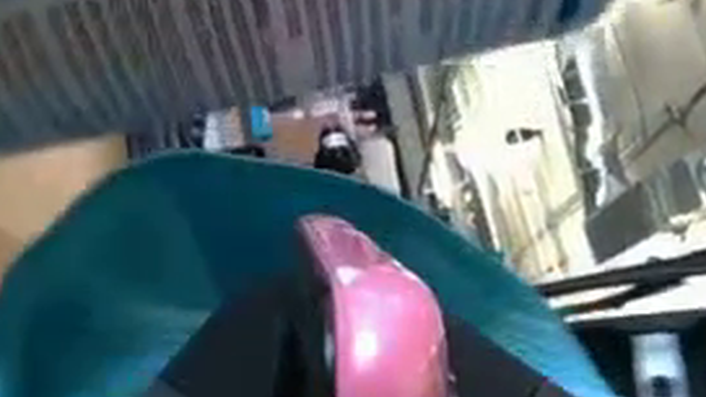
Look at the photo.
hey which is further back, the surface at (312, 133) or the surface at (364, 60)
The surface at (312, 133).
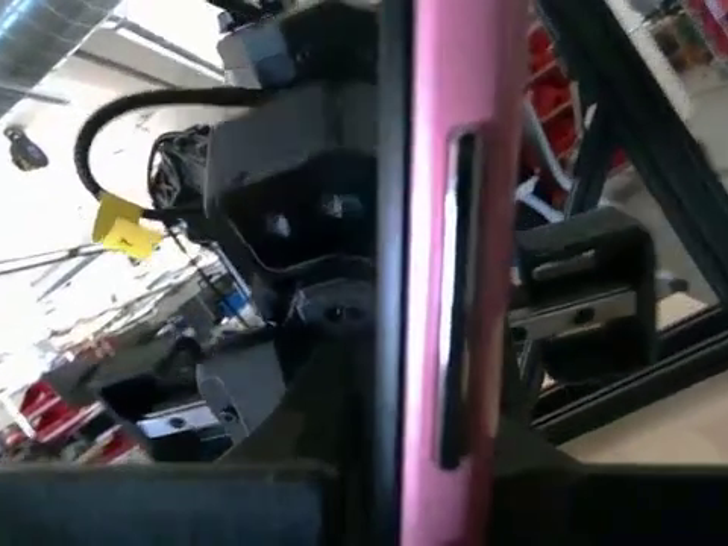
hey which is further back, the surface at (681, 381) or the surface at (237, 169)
The surface at (681, 381).
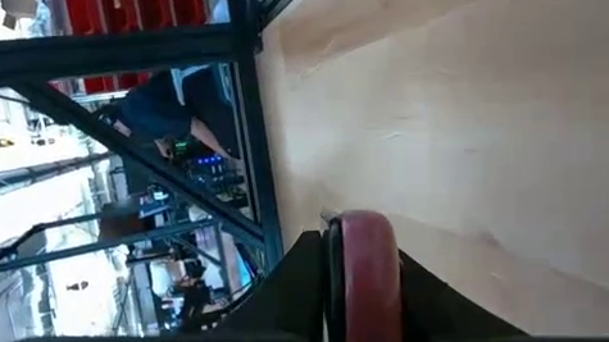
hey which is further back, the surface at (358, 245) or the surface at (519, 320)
The surface at (519, 320).
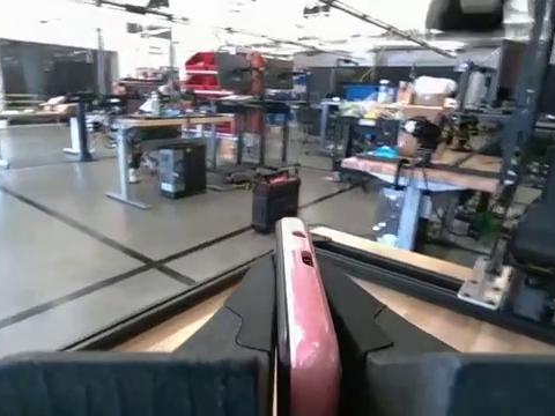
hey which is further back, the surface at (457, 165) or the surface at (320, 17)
The surface at (320, 17).
